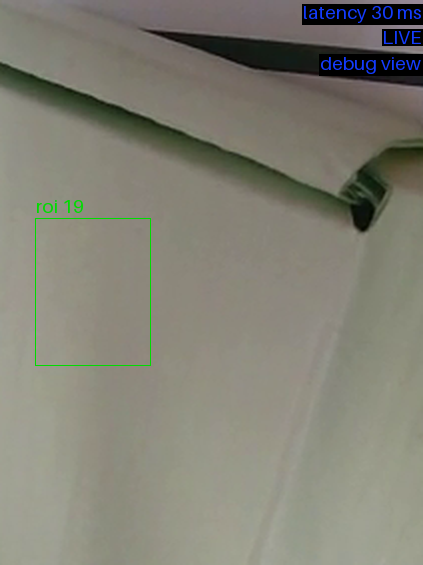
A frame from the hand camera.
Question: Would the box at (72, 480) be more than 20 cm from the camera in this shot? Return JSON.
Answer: {"result": false}

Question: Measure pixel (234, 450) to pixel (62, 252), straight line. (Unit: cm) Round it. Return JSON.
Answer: {"result_cm": 3}

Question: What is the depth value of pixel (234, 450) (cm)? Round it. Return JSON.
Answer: {"result_cm": 9}

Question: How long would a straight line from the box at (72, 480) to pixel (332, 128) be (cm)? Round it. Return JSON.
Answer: {"result_cm": 5}

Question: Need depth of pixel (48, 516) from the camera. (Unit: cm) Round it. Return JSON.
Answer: {"result_cm": 10}

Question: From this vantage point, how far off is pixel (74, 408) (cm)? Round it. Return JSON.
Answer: {"result_cm": 10}

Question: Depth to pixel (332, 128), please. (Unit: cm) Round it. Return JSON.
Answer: {"result_cm": 8}

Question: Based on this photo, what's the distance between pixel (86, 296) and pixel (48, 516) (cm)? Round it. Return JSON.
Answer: {"result_cm": 3}

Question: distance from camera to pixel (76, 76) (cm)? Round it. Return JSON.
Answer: {"result_cm": 10}

